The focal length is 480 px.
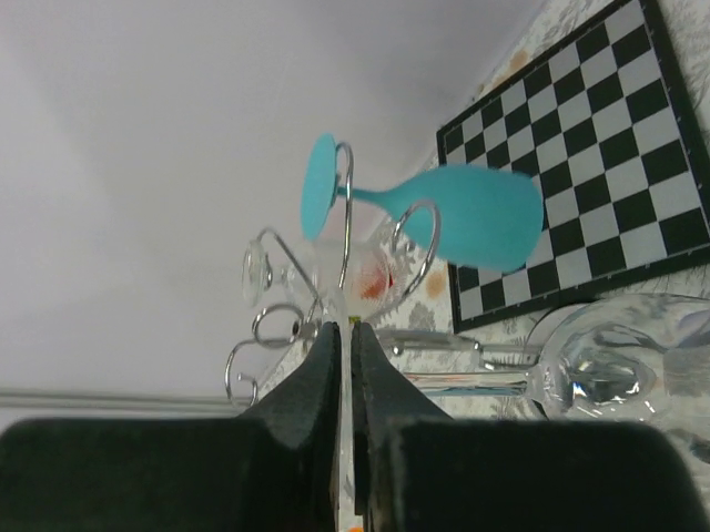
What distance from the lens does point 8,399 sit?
911mm

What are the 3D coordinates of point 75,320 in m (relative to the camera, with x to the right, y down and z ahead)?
(-0.495, 0.098, 0.839)

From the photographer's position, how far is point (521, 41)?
2.174 ft

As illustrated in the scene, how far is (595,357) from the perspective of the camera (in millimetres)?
170

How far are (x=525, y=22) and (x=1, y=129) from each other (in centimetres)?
69.3

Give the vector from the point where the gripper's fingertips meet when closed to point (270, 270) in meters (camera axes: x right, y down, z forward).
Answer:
(-0.065, -0.016, 0.228)

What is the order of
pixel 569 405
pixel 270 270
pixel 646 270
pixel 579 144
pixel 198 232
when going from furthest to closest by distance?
pixel 198 232, pixel 579 144, pixel 646 270, pixel 270 270, pixel 569 405

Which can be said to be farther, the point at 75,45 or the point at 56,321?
the point at 56,321

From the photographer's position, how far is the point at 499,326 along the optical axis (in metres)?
0.594

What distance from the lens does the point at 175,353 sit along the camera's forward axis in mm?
980

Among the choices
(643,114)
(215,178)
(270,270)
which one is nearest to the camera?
(270,270)

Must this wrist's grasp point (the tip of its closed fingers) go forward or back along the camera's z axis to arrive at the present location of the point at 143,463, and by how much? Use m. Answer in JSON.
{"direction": "back", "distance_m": 0.118}

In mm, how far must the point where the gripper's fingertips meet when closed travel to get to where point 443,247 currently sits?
225

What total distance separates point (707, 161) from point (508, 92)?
0.900ft

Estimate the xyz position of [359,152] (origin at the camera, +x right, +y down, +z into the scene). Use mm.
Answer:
(7, -177, 751)

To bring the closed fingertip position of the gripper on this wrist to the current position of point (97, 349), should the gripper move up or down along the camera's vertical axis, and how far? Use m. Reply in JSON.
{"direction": "down", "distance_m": 0.140}

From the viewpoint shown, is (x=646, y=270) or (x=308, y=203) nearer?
(x=308, y=203)

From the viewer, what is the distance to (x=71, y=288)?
30.88 inches

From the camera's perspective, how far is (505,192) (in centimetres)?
35.8

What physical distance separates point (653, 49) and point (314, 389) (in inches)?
21.61

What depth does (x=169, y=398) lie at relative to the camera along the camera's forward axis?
108.8cm

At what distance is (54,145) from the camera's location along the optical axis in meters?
0.611

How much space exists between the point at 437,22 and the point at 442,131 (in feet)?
0.500

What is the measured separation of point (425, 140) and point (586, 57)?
0.273 meters

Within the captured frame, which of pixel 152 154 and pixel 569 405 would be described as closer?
pixel 569 405

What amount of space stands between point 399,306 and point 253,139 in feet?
1.103

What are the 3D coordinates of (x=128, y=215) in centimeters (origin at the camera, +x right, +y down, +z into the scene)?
(-34.1, -7.6, 71.6)
